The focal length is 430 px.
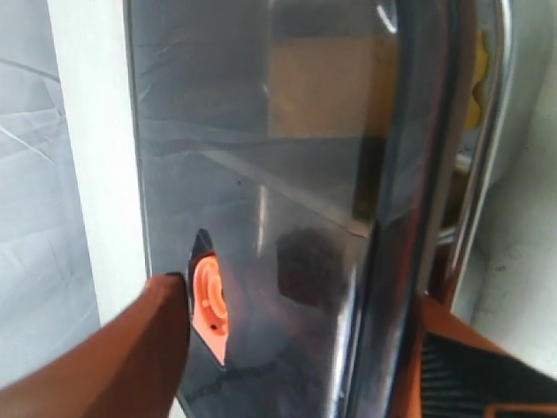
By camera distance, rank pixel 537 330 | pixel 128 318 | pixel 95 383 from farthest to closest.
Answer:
pixel 537 330
pixel 128 318
pixel 95 383

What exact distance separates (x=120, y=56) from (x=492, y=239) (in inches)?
11.54

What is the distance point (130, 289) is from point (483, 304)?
1.240 ft

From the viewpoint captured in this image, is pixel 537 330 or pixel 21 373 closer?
pixel 537 330

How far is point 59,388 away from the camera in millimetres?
67

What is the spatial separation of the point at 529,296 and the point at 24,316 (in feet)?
2.055

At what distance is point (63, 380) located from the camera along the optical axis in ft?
0.228

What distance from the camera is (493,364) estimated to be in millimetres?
76

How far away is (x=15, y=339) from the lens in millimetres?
599

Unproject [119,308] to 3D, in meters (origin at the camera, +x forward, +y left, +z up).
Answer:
(0.506, 0.181, -0.114)

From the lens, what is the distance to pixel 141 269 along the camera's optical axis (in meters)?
0.420

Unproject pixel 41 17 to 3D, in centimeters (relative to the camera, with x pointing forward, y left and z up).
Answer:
(48.1, 26.3, 21.4)

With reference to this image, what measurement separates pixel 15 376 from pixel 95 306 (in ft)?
0.438

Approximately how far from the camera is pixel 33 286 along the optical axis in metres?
0.588

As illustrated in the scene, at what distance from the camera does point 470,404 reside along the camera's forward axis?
0.068m

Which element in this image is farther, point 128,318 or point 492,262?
point 492,262

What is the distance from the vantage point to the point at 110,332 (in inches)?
3.37

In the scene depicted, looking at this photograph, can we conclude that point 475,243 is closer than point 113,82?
Yes

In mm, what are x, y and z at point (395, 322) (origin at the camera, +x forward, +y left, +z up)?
(97, -26, -25)

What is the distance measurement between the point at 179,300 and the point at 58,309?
603 mm

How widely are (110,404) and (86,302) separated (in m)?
0.646

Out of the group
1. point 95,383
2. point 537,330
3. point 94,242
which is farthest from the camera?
point 94,242

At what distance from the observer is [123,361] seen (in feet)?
0.248
